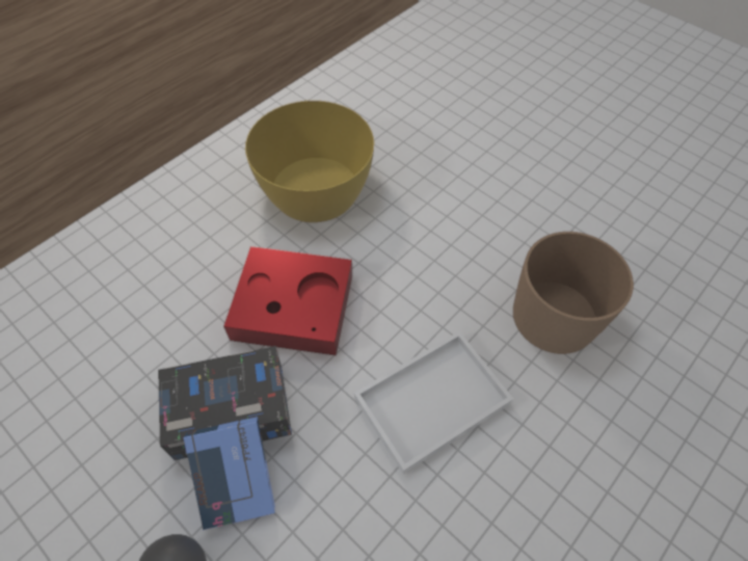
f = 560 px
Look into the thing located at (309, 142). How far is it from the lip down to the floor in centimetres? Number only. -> 7.9
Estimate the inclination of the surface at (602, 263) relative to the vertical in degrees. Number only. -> 4
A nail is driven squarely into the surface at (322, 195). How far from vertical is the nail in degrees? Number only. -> 85
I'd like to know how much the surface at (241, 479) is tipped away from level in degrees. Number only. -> 37
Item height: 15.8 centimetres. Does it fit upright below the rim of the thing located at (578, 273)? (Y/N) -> N.
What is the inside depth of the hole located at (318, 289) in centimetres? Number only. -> 1.1
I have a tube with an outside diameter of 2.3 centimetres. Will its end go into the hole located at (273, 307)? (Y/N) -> N.
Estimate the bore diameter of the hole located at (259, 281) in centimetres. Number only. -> 2.5
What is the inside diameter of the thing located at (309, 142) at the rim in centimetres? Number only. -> 15.1
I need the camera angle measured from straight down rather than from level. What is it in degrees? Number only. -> 33
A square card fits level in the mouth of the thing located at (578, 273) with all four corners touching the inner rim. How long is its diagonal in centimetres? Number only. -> 10.3
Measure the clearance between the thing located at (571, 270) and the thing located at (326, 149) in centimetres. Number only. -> 20.9
